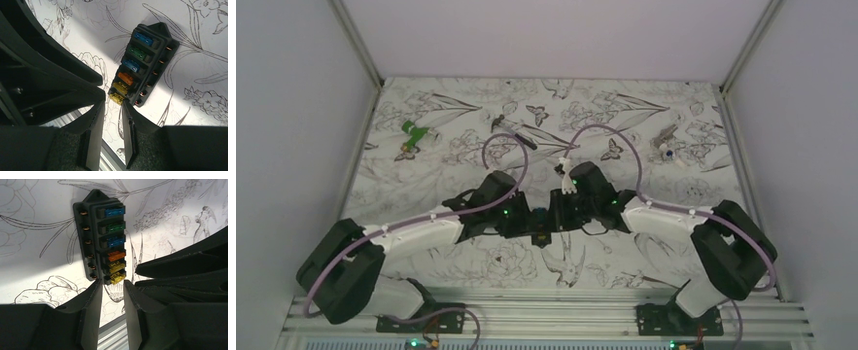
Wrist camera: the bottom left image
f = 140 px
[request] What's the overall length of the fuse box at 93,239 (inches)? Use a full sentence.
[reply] Taking its longest dimension, the fuse box at 93,239 measures about 3.9 inches.
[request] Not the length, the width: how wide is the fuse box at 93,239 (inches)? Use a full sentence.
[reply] The real width of the fuse box at 93,239 is roughly 2.0 inches.
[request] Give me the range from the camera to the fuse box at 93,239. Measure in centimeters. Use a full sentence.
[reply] The camera is separated from the fuse box at 93,239 by 14.0 centimeters.
